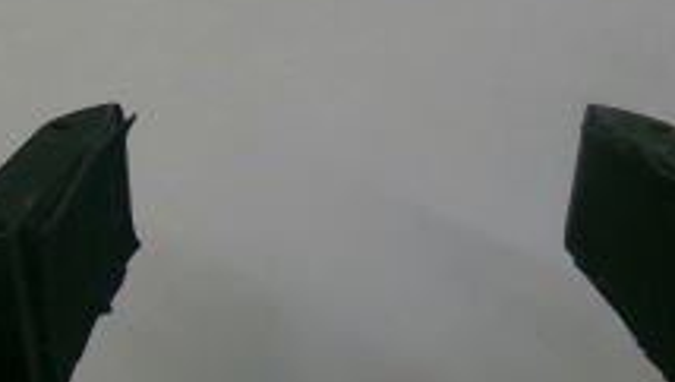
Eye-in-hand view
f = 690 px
Using depth, how far is pixel (209, 4) from pixel (421, 124)? Around 3.7 inches
Using depth, how far is pixel (238, 115) from pixel (440, 175)? Around 2.3 inches
Using depth, how far is pixel (588, 260) from pixel (670, 269)? Around 0.6 inches
Which is the far one, pixel (209, 4) or pixel (670, 269)? Pixel (209, 4)
